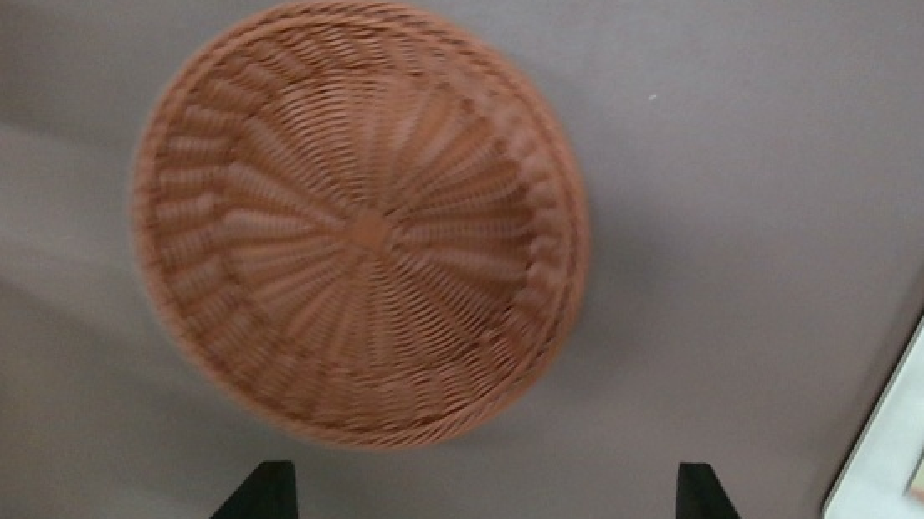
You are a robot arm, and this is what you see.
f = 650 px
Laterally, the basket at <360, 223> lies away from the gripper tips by 111 millimeters left.
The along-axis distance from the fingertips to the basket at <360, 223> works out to 297 millimeters.
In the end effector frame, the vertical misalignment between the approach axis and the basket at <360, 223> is 33 millimeters up.
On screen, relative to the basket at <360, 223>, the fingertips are lower.
